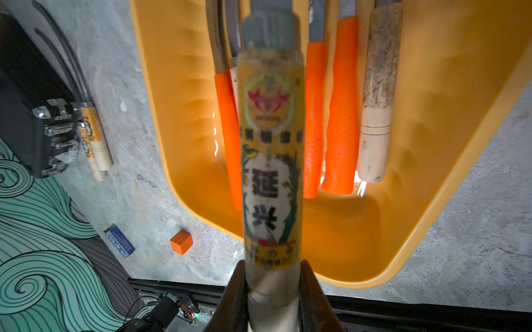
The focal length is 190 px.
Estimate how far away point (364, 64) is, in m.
0.154
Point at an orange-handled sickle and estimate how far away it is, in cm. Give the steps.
Location: (342, 130)
Endpoints: (330, 103), (356, 106)
Apparent span = √((356 - 330)² + (106 - 103)²) = 26 px
Actual span ≈ 2.2 cm
Depth = focal length × actual span / apparent span = 190 × 2.2 / 26 = 16.1 cm
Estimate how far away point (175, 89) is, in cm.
19.6
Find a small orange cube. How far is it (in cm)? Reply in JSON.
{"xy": [181, 241], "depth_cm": 38.1}
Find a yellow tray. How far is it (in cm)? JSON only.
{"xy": [436, 95], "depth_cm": 13.4}
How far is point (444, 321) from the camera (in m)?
0.227
